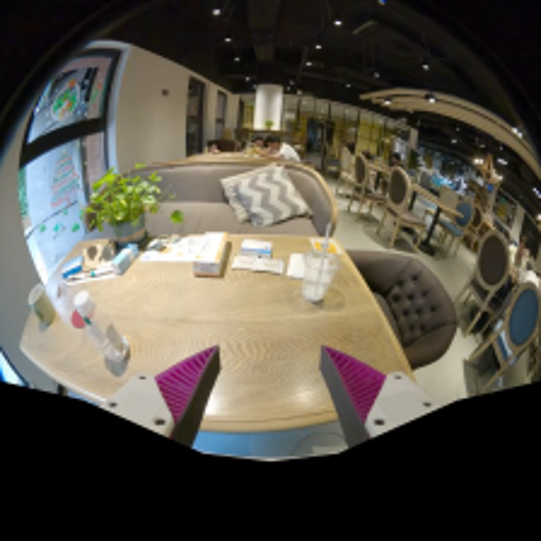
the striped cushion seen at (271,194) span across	44.0 centimetres
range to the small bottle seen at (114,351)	30.1 centimetres
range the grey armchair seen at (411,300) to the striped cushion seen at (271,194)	101.9 centimetres
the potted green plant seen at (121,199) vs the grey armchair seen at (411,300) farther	the grey armchair
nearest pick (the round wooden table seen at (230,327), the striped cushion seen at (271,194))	the round wooden table
